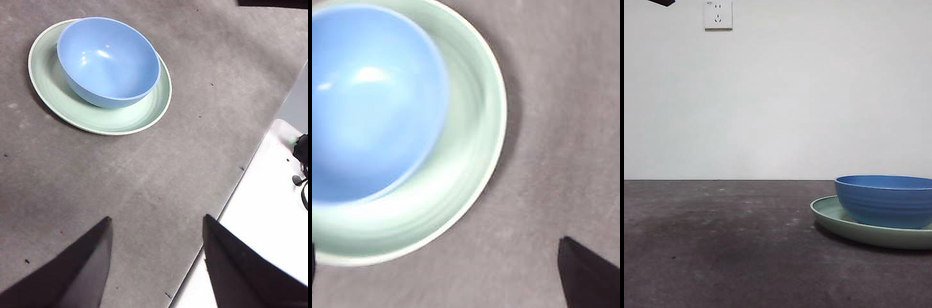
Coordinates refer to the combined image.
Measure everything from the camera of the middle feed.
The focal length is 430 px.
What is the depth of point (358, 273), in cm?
30.0
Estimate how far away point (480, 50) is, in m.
0.30
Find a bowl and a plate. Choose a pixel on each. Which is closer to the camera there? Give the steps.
Bowl: pixel (344, 98), depth ≈ 33.4 cm
Plate: pixel (457, 170), depth ≈ 30.1 cm
Comparison: 30.1 < 33.4
Answer: plate
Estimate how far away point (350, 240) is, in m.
0.30
